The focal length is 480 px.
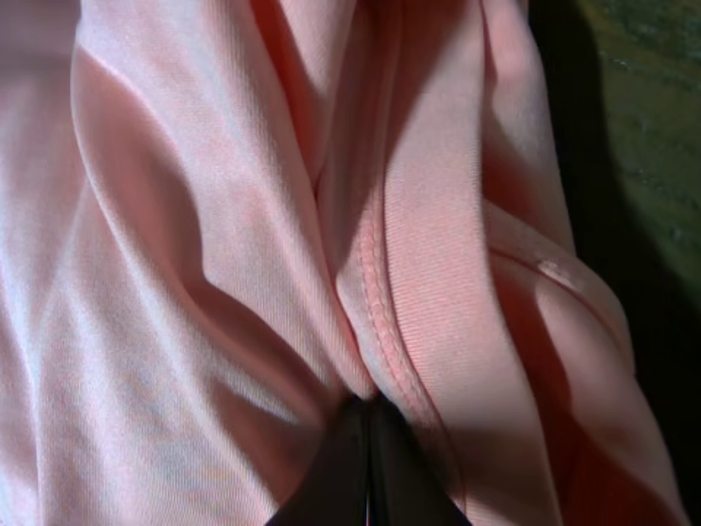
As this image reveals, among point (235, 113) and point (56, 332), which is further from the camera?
point (56, 332)

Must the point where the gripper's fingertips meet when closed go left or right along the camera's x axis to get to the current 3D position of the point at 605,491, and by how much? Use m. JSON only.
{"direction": "right", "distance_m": 0.038}

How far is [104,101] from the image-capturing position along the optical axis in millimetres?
103

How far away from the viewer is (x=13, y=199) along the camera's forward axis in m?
0.121

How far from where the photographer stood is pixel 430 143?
7.9cm

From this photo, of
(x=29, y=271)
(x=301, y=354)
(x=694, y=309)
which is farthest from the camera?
(x=29, y=271)

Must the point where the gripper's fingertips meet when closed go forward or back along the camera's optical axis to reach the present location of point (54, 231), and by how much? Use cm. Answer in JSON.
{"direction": "forward", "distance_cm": 2.2}

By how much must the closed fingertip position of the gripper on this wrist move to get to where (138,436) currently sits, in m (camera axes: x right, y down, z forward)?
(-0.050, 0.003, 0.009)

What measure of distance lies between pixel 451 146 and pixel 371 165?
0.56 inches

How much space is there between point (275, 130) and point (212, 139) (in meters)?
0.015

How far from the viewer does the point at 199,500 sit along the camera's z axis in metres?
0.101

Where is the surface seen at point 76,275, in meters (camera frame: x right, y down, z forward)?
(-0.062, 0.003, 0.109)

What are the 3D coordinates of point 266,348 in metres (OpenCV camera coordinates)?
(-0.016, 0.017, 0.094)

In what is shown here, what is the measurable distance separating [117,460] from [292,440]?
0.138 ft

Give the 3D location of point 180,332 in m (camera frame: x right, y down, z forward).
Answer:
(-0.034, 0.014, 0.096)

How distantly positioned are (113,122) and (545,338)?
0.097 m

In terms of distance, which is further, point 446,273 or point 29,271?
point 29,271

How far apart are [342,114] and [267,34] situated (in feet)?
0.064

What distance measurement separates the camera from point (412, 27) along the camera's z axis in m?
0.081

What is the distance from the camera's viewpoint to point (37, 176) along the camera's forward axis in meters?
0.120

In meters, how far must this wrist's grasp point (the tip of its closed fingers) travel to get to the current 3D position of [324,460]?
0.029

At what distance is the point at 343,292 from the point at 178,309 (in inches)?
1.40

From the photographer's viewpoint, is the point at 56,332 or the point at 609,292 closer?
the point at 609,292

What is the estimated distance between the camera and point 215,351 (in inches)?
3.70

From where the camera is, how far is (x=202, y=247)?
9.7 centimetres

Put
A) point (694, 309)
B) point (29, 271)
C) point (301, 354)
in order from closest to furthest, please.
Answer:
1. point (694, 309)
2. point (301, 354)
3. point (29, 271)

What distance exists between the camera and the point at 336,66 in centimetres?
8.2
